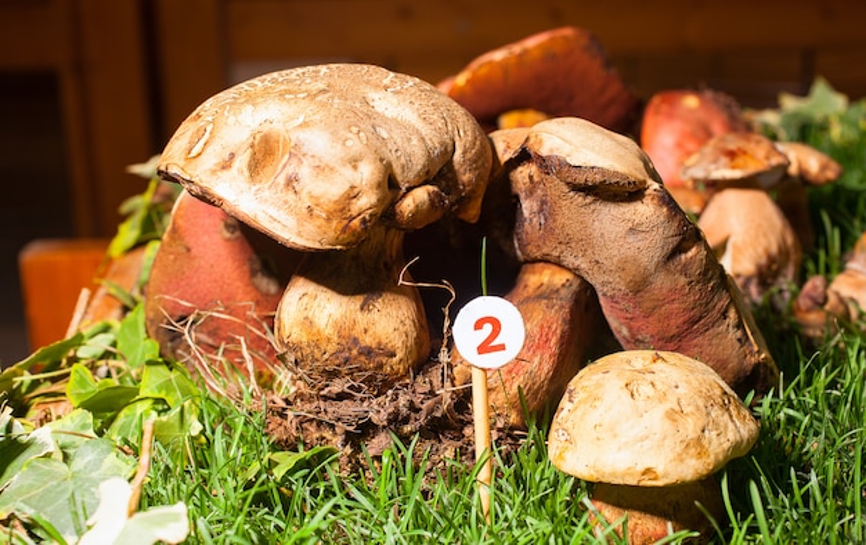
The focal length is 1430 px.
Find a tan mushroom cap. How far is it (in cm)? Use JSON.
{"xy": [331, 152], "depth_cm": 59.8}
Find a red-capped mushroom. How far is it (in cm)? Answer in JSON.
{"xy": [547, 80], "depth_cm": 85.4}
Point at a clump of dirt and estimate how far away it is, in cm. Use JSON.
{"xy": [386, 419], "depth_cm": 63.6}
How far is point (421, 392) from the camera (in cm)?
64.1
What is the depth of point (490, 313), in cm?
59.2
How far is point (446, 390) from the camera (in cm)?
64.2
